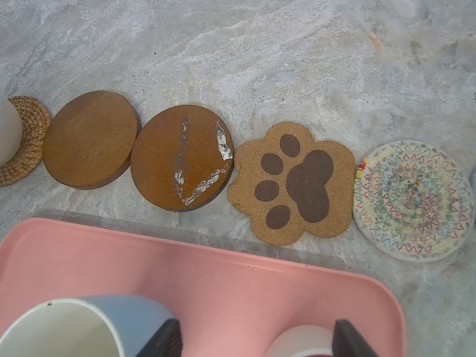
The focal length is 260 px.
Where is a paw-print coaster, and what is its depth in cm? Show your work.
Location: (290, 188)
Edges: (287, 244), (294, 123)
Size in the image = sqrt((294 - 287)^2 + (244 - 123)^2) = 121 px
Physical size ≈ 12.0 cm
Depth = focal length * physical size / size in the image = 260 * 12.0 / 121 = 25.8 cm
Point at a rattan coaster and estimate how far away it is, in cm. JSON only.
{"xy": [33, 112], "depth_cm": 31.5}
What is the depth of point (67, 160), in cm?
28.8
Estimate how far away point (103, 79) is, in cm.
33.0
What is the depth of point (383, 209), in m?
0.245
